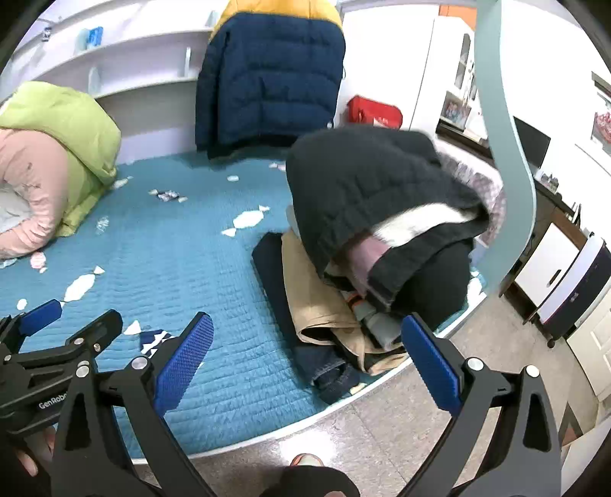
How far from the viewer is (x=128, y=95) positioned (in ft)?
2.27

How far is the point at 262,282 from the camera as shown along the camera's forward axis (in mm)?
419

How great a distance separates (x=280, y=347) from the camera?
12.89 inches

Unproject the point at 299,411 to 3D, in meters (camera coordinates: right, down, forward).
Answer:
(-0.006, 0.214, 0.263)

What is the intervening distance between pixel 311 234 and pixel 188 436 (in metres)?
0.30

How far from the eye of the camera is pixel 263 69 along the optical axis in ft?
2.26

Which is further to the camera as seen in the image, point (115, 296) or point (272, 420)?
point (115, 296)

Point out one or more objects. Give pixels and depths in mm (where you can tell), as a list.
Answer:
- teal post (504, 152)
- navy puffer jacket (267, 76): 716 mm
- folded black padded coat (366, 191): 246 mm
- tan garment (309, 290): 327 mm
- teal bed cover (171, 244): 459 mm

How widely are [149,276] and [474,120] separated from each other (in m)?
2.55

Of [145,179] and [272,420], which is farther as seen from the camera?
[145,179]

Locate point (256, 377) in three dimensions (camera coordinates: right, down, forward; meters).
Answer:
(-0.064, 0.172, 0.283)

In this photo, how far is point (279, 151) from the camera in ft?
3.58

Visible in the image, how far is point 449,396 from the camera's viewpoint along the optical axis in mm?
63

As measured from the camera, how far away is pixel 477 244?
1.927ft

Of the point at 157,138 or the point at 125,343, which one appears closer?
the point at 125,343

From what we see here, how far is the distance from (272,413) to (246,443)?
6.1 cm

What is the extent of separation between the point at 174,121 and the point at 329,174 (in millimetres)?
1077

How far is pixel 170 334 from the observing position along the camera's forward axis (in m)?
0.30
